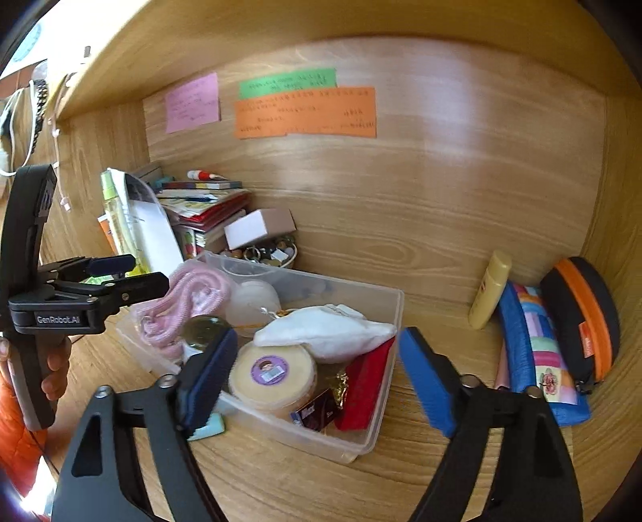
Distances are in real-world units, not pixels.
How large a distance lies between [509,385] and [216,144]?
51.3cm

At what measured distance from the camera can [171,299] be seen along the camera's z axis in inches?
8.87

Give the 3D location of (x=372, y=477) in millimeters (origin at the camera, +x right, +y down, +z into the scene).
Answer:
(46, 172, 145)

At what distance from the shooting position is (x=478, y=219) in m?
0.255

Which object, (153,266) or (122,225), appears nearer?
(122,225)

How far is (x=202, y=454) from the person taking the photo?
0.159 m

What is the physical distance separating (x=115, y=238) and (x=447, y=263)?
0.504 meters

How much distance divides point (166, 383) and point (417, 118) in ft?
1.017

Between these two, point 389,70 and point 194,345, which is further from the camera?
point 389,70

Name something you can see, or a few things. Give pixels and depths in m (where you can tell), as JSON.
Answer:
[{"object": "bagged pink rope", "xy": [188, 292]}, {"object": "round cream tin", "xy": [273, 373], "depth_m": 0.172}, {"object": "small dark Max box", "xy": [315, 413], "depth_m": 0.166}, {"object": "yellow tube", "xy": [489, 289], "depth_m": 0.240}, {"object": "white cloth pouch", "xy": [325, 329], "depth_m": 0.181}, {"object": "red booklet", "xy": [365, 385], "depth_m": 0.166}]

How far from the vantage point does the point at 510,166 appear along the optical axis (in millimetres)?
203

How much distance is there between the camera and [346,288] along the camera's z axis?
0.255 meters

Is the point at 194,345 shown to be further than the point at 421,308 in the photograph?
No

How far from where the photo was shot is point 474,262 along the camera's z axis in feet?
0.926

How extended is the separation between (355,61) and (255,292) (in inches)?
11.47

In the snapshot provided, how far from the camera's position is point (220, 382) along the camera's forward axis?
0.283 feet

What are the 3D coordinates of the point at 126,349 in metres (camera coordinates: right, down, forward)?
(-0.264, 0.114, 0.254)

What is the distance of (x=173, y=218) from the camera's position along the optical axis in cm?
28.4
